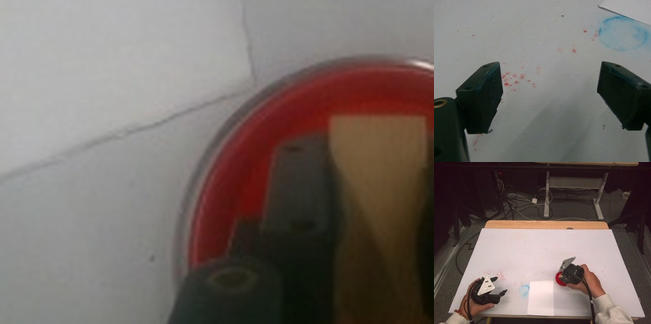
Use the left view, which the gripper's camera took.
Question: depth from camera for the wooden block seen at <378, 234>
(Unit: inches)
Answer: Around 3.7 inches.

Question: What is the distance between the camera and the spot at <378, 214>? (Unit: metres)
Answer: Depth: 0.093 metres.

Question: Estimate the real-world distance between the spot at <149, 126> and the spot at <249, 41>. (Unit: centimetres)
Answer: roughly 2.9 centimetres

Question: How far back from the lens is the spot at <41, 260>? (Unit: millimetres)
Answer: Close to 130 millimetres.

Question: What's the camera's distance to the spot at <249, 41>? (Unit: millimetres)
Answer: 138 millimetres from the camera.

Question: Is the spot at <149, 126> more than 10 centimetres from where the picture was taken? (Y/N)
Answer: Y

